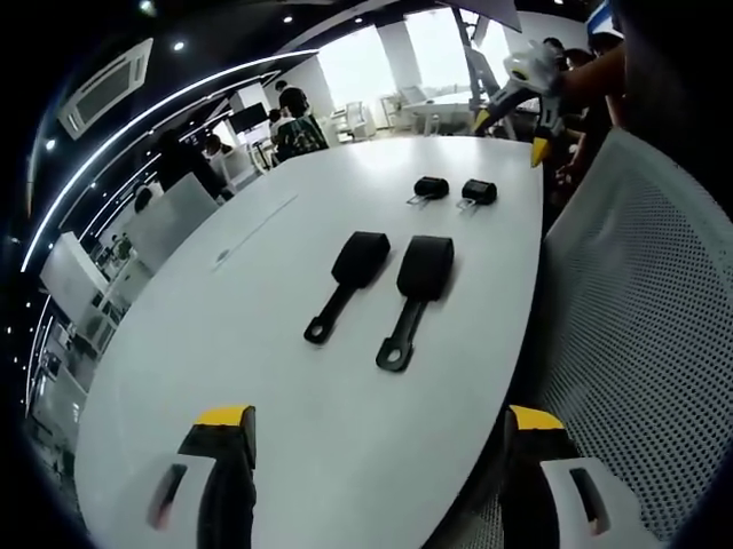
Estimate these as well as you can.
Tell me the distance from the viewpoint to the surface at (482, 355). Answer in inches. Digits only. 7.6
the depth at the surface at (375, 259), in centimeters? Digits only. 28.7
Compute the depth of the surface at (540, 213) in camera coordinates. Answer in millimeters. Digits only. 289
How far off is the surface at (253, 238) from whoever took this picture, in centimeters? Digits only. 47.2
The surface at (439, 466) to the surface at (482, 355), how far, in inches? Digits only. 4.0
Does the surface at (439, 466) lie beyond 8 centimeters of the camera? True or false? True
